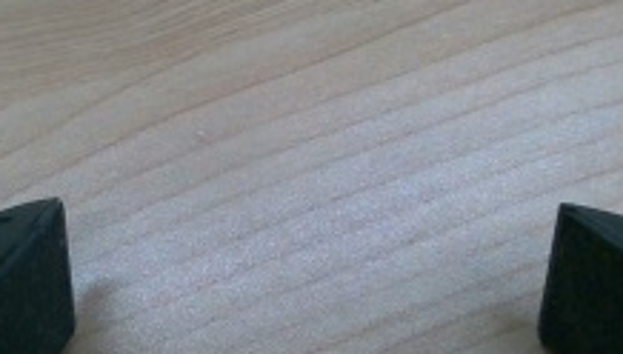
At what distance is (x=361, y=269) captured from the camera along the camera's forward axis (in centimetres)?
14.5

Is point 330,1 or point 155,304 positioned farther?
point 330,1

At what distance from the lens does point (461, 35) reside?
185mm

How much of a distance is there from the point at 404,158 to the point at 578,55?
65mm

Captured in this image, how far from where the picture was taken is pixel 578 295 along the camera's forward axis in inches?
3.82

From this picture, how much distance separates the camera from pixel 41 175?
5.69 inches

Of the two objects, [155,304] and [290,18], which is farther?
[290,18]

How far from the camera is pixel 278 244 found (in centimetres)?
14.5

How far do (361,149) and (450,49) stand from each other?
1.73 inches

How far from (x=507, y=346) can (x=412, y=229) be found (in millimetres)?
33

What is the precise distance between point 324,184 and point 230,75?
0.040 metres

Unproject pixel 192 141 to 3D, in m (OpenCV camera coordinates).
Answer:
(-0.030, -0.009, 0.153)

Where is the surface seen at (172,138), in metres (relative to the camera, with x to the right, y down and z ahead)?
(-0.035, -0.010, 0.153)

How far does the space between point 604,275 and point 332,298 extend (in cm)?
6.3

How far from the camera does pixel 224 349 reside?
0.426 ft

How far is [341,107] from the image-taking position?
0.168 metres

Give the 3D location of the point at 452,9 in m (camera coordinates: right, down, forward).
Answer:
(0.041, -0.049, 0.190)

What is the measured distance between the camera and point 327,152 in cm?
16.0

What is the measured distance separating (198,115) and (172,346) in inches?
2.34

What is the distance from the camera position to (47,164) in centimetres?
14.6
